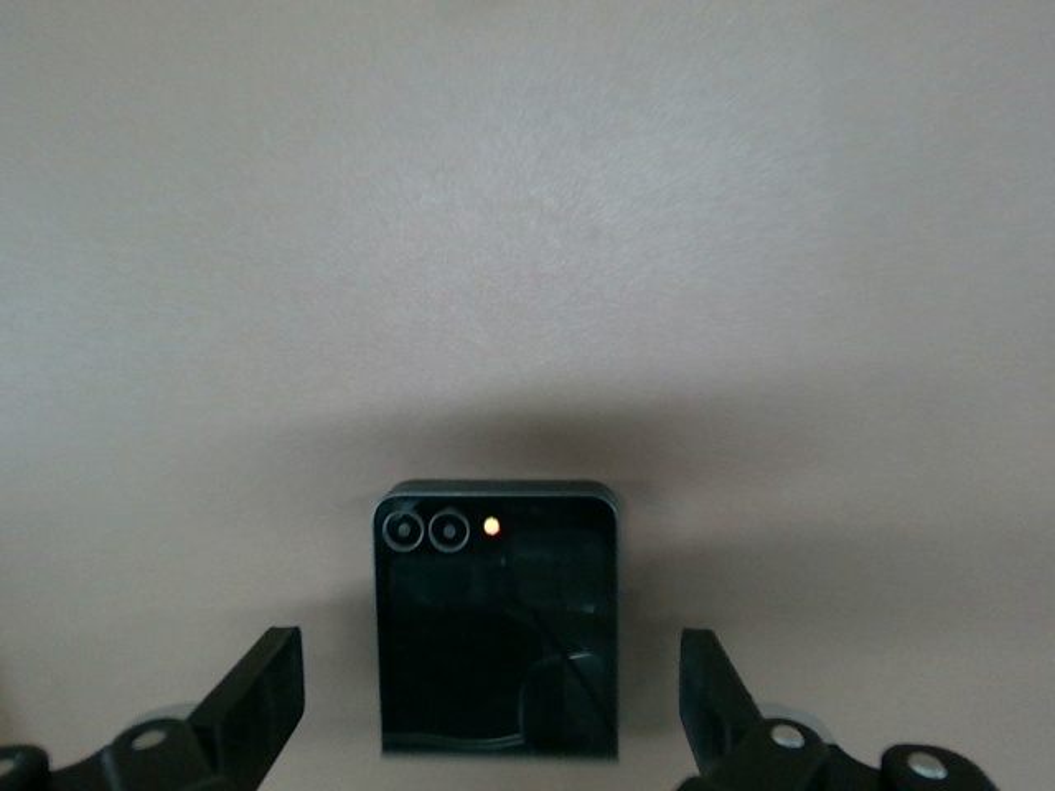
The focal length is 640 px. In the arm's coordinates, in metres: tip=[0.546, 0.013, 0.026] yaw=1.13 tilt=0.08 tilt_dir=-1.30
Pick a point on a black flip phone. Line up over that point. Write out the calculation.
Black flip phone: at (497, 635)
Going straight down, the gripper lands at: (496, 628)
Error right in the image ≈ 0.000 m
Error up in the image ≈ -0.002 m
Image right, in the arm's axes = (cos(yaw), sin(yaw)) = (cos(1.13), sin(1.13)) = (0.427, 0.904)
Image up, in the arm's axes = (-sin(yaw), cos(yaw)) = (-0.904, 0.427)
Move = error right * image right + error up * image up = 0.000 * (0.427, 0.904) + (-0.002) * (-0.904, 0.427) = (0.002, -0.001) m
New position = tip + move = (0.546, 0.013) + (0.002, -0.001) = (0.548, 0.012) m
Distance to move = sqrt(0.002^2 + (-0.001)^2) = 0.002 m
Already lined up (within 0.02 m)? 0.002 < 0.02, so yes
